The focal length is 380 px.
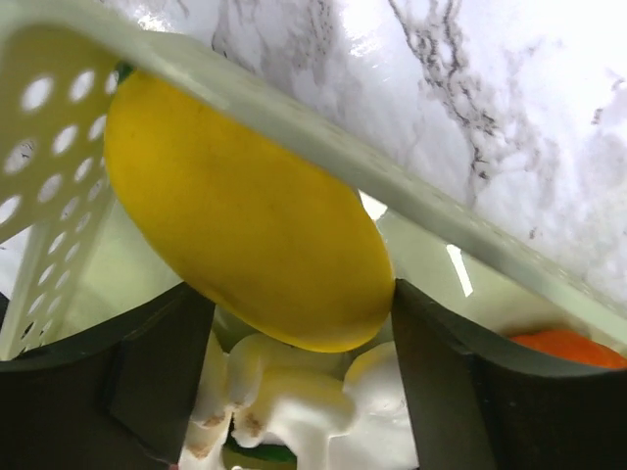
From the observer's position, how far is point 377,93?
144 millimetres

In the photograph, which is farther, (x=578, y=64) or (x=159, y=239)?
(x=578, y=64)

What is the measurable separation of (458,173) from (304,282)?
0.284 feet

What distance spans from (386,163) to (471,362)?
9.6cm

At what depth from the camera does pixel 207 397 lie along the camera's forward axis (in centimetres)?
13.3

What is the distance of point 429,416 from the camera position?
0.097 meters

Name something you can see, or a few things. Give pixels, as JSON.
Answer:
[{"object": "mesh basket", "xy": [59, 128]}]

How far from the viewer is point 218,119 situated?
0.333ft

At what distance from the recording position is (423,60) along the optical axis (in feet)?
0.455

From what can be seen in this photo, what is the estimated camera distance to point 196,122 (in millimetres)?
99

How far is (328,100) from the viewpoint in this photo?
0.473 ft

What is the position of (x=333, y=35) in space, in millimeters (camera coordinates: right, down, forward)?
(6, -72, 134)

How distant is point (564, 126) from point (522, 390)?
0.138 meters

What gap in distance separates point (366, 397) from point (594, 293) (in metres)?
0.132

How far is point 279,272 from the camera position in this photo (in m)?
0.115

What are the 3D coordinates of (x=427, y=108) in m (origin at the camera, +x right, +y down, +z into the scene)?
(0.043, -0.051, 0.147)

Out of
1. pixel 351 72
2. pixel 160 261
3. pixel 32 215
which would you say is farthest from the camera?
pixel 160 261

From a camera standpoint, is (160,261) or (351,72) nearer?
(351,72)
